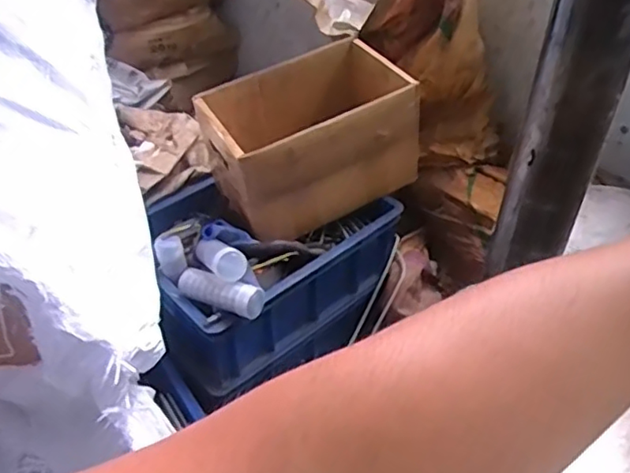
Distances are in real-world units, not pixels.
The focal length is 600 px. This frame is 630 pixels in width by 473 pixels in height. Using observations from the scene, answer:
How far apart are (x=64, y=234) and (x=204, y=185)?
0.414m

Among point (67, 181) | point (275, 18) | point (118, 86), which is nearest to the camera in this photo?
point (67, 181)

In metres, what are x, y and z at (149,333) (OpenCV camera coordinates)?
(-0.181, 0.106, 0.678)

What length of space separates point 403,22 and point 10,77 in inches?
25.23

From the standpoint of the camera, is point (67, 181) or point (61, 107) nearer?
point (67, 181)

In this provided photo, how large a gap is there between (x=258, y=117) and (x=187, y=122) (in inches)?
7.31

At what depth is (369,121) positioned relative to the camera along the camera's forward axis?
914 millimetres

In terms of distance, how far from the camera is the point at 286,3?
1.566 m

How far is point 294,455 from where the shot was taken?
0.210m

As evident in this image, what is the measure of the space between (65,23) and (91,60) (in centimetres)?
8.6

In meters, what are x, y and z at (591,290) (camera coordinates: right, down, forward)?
(0.123, 0.024, 0.265)

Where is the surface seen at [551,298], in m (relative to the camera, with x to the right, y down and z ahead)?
(0.104, 0.027, 0.262)

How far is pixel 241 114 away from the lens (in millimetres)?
1038

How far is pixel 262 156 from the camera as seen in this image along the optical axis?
0.860 meters

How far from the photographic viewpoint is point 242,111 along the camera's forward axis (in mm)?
1035

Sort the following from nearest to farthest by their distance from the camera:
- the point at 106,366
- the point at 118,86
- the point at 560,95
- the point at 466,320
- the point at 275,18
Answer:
1. the point at 466,320
2. the point at 560,95
3. the point at 106,366
4. the point at 118,86
5. the point at 275,18

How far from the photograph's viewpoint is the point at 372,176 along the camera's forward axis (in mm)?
993

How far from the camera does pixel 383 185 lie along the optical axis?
1.025 meters

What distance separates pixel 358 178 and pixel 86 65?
1.525ft

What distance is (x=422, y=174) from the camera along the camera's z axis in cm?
115.1

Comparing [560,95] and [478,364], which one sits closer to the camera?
[478,364]

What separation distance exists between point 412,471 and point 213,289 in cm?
65.7

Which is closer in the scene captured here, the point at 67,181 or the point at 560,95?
the point at 560,95
